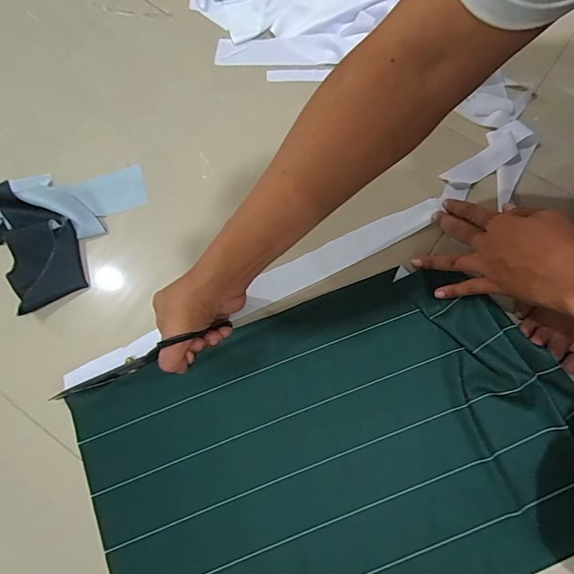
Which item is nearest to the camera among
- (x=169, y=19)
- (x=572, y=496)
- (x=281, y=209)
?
(x=281, y=209)

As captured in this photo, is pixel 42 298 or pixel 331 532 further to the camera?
pixel 42 298

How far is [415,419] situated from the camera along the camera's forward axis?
1.465 ft

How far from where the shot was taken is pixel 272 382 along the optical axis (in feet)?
1.565

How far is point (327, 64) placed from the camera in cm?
57.2

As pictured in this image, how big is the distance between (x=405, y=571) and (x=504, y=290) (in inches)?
12.34

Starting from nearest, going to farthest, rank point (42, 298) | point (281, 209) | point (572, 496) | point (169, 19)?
point (281, 209) < point (572, 496) < point (42, 298) < point (169, 19)

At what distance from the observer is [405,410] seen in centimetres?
45.0

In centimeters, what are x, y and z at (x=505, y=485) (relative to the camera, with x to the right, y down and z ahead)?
(23.9, 21.8, 41.5)

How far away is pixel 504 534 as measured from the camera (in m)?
0.403

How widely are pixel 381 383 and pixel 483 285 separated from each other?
0.527ft

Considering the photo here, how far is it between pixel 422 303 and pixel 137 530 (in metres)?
0.409

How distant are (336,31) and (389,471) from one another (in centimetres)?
57.7

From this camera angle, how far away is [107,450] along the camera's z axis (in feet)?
1.565

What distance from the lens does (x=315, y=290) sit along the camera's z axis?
496mm

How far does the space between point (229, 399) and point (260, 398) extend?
35 mm

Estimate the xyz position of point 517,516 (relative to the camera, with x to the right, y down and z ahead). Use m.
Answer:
(0.249, 0.247, 0.406)

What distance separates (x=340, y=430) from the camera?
1.484ft

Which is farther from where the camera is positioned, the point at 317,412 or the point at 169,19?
the point at 169,19

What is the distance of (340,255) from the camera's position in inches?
19.85

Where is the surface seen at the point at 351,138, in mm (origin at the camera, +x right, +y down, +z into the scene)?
(54, -119, 329)

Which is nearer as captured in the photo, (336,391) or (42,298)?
(336,391)

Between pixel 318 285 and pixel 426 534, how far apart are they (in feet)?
0.991
